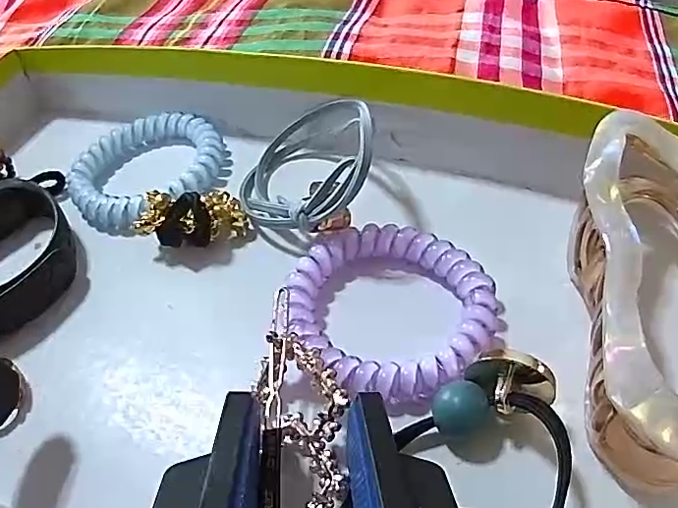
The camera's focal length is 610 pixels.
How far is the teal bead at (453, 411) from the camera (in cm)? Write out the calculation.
Real size ≈ 1.3 cm
Opposite edges: (434, 421), (488, 395)
Size in the image = √((488 - 434)² + (421 - 395)²) = 60 px
Distance from the camera = focal length × real size / size in the image = 610 × 1.3 / 60 = 13.2 cm
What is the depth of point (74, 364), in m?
0.15
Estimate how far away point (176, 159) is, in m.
0.20
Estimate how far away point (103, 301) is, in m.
0.17
